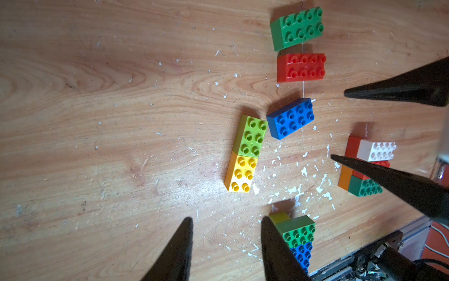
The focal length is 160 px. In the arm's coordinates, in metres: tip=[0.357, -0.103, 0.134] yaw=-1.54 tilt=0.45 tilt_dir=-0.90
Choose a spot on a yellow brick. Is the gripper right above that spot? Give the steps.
Yellow brick: at (240, 174)
Going straight down, the gripper lands at: (193, 160)
Error right in the image ≈ 0.056 m
Error up in the image ≈ -0.019 m
Image right, in the arm's axes = (cos(yaw), sin(yaw)) = (cos(-1.54), sin(-1.54)) = (0.031, -1.000)
Image up, in the arm's axes = (-sin(yaw), cos(yaw)) = (1.000, 0.031)
Move = error right × image right + error up × image up = 0.056 × (0.031, -1.000) + (-0.019) × (1.000, 0.031) = (-0.017, -0.057) m
Goal = tip + move = (0.357, -0.103) + (-0.017, -0.057) = (0.340, -0.160) m
Length of the move = √((-0.017)² + (-0.057)²) = 0.059 m
Lined up (within 0.02 m)? 0.059 ≥ 0.02, so no
